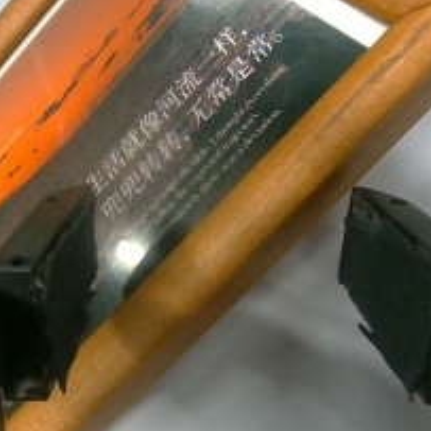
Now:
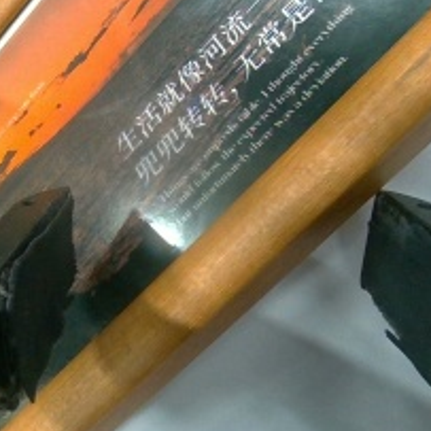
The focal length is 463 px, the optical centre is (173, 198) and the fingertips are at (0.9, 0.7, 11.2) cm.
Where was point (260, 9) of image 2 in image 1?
[209, 67]
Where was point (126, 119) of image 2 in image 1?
[94, 163]
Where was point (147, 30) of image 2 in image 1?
[113, 83]
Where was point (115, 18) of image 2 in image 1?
[85, 71]
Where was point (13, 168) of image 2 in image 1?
out of view
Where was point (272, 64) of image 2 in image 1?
[219, 115]
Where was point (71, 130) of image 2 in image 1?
[45, 172]
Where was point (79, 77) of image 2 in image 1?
[53, 124]
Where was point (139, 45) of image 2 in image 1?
[105, 97]
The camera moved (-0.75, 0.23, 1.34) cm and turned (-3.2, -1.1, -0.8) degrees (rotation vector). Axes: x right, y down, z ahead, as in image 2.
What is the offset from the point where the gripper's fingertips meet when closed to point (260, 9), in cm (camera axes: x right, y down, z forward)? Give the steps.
Same point in image 1: (209, 67)
Lens distortion: small
Corrected for the turn = (209, 67) rotated by (3.2, 1.1, 0.8) degrees = (221, 39)
Parallax in x = 221 - 260 = -39 px
Pixels from centre = 221 - 173 = 48 px
Depth = (focal length × move right - pixels from centre × move ahead) / parallax = (463 × (-0.75) - 48 × 1.34) / (-39) = (-347.25 - 64.32) / (-39) = -411.57 / (-39) = 10.6 cm
Right of the camera = (x - centre x) × depth / focal length = (260 - 173) × 10.6 / 463 = 2.0 cm
Down from the camera = (y - centre y) × depth / focal length = (9 - 198) × 10.6 / 463 = -4.3 cm
Offset = (right, down, depth) - fingertips = (2.0, -4.3, 10.6) - (0.9, 0.7, 11.2) = (1.1, -5.0, -0.6) cm
Between the fingers? no
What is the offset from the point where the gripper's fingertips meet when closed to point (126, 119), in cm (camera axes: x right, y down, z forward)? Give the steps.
Same point in image 1: (94, 163)
Lens distortion: small
Corrected for the turn = (94, 163) rotated by (3.2, 1.1, 0.8) degrees = (103, 136)
Parallax in x = 103 - 126 = -23 px
Pixels from centre = 103 - 173 = -70 px
Depth = (focal length × move right - pixels from centre × move ahead) / parallax = (463 × (-0.75) - (-70) × 1.34) / (-23) = (-347.25 - (-93.8)) / (-23) = -253.45 / (-23) = 11.0 cm
Right of the camera = (x - centre x) × depth / focal length = (126 - 173) × 11.0 / 463 = -1.1 cm
Down from the camera = (y - centre y) × depth / focal length = (119 - 198) × 11.0 / 463 = -1.9 cm
Offset = (right, down, depth) - fingertips = (-1.1, -1.9, 11.0) - (0.9, 0.7, 11.2) = (-2.0, -2.6, -0.2) cm
Between the fingers? no
